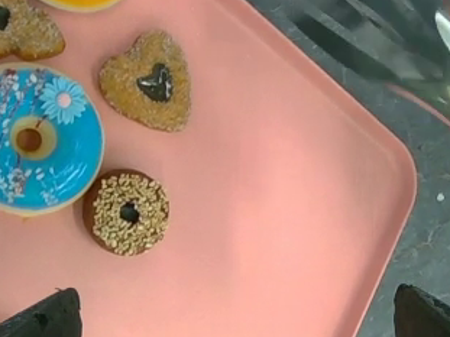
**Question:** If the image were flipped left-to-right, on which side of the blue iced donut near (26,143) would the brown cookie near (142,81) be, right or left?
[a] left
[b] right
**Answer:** [a] left

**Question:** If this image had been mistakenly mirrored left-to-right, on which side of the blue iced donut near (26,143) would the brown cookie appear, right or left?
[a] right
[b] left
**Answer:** [b] left

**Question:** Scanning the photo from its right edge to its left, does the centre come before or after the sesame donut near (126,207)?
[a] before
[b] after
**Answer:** [a] before

